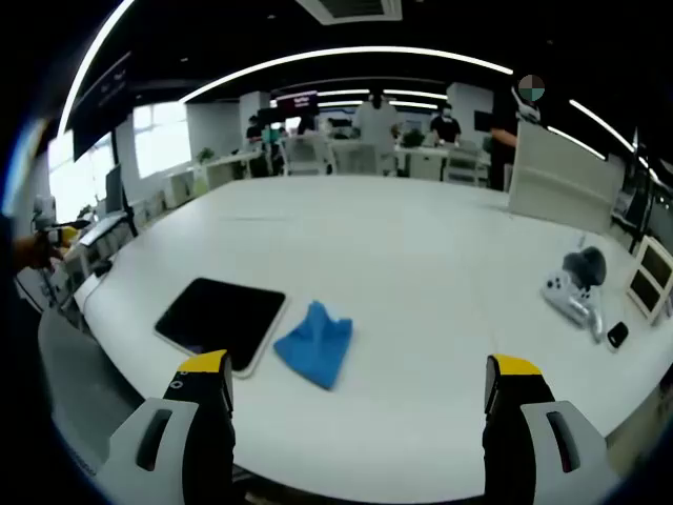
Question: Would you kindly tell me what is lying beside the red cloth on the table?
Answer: The cloth is actually blue; a dark-screened, tablet-like object lies beside it.

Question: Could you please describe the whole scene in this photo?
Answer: A wide-angle view looks across a large white table in an office, with a dark-screened tablet-like object, a blue cloth and a few small items resting on it. Two grippers with yellow tips reach in from the bottom edge. In the background, several people are near desks under curved-looking strips of light on a dark ceiling.

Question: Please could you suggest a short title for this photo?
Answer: Two grippers at an office table

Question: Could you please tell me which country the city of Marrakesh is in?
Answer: Marrakesh is in Morocco.

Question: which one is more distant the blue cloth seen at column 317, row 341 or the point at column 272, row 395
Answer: blue cloth seen at column 317, row 341

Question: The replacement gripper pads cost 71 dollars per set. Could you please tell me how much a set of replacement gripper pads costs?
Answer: 71 dollars

